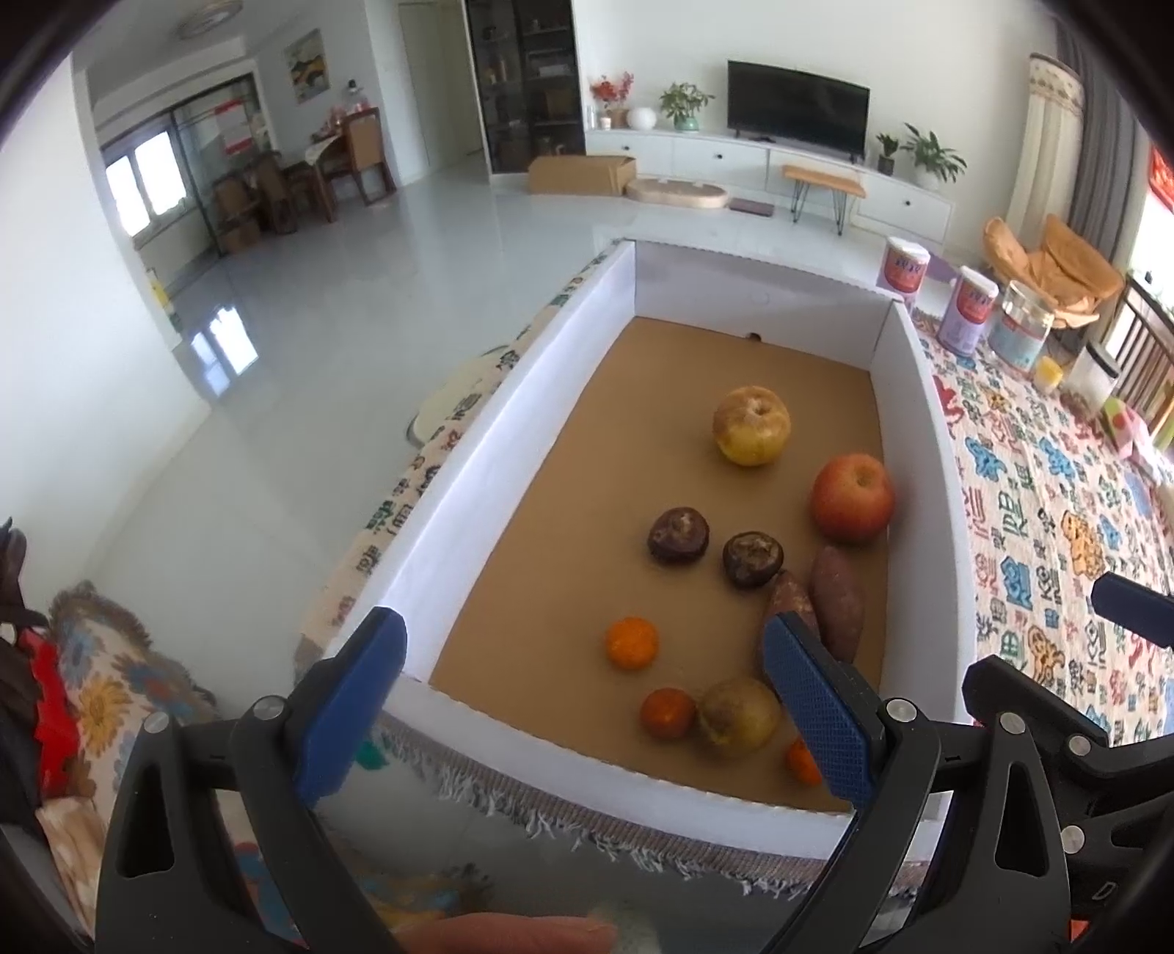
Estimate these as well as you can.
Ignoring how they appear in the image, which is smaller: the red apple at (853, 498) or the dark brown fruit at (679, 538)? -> dark brown fruit
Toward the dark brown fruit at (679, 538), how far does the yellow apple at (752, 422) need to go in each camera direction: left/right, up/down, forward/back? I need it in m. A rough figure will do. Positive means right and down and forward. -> (-0.06, +0.08, -0.02)
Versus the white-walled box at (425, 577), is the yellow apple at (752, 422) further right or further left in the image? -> right
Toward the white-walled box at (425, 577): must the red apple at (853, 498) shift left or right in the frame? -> left
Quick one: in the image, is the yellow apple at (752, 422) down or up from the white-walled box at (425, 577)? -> up
